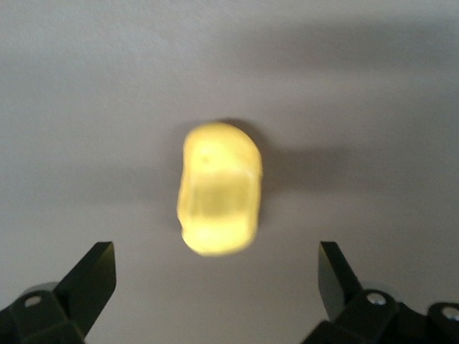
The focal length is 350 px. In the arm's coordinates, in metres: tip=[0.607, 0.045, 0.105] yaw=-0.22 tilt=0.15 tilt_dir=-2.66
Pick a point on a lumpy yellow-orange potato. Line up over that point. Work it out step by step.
Lumpy yellow-orange potato: at (220, 192)
Where the gripper would land: (232, 217)
Error right in the picture ≈ -0.007 m
Error up in the picture ≈ 0.017 m
Picture right, in the arm's axes = (cos(yaw), sin(yaw)) = (cos(-0.22), sin(-0.22)) = (0.976, -0.218)
Picture up, in the arm's axes = (-sin(yaw), cos(yaw)) = (0.218, 0.976)
Move = error right × picture right + error up × picture up = -0.007 × (0.976, -0.218) + 0.017 × (0.218, 0.976) = (-0.003, 0.018) m
Goal = tip + move = (0.607, 0.045) + (-0.003, 0.018) = (0.604, 0.063) m
Distance to move = √((-0.003)² + 0.018²) = 0.018 m
Lined up before the move (within 0.02 m)? 0.018 < 0.02, so yes
